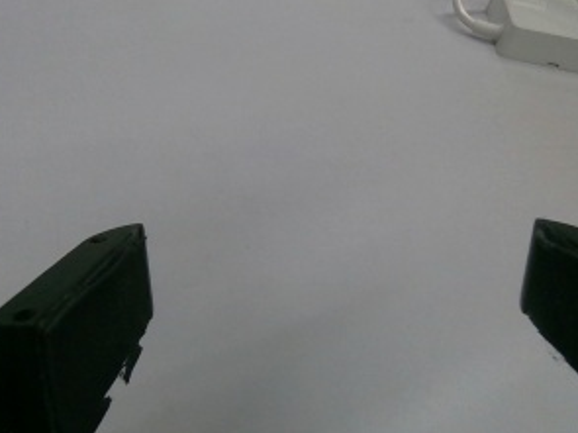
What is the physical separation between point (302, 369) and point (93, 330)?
3.68 inches

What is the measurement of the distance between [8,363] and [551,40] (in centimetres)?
35.8

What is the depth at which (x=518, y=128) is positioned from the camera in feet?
0.841

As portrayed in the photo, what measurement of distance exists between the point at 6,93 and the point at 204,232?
141 millimetres

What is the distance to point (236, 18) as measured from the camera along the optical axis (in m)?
0.303

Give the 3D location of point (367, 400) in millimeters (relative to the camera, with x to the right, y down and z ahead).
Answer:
(27, 63, 144)

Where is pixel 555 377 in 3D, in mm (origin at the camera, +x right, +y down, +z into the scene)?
(99, 60, 156)

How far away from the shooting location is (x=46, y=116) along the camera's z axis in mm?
217

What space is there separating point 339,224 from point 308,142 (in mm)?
56

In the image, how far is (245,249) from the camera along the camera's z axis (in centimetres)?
17.8

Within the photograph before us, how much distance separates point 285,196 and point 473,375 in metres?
0.106

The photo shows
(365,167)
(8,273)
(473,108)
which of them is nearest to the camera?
(8,273)

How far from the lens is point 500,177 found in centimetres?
22.5

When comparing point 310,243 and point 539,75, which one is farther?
point 539,75

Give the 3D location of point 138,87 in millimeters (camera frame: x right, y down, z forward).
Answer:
(-85, -73, 240)

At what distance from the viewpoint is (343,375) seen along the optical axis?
149mm

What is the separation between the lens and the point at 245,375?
0.145m

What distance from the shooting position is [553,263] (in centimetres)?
8.2

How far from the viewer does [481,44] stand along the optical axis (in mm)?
322

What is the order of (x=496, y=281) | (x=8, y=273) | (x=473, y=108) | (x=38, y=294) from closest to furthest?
(x=38, y=294) < (x=8, y=273) < (x=496, y=281) < (x=473, y=108)

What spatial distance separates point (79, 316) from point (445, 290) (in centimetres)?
14.8

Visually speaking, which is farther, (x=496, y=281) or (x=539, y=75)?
(x=539, y=75)

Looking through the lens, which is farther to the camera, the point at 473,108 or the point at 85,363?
the point at 473,108
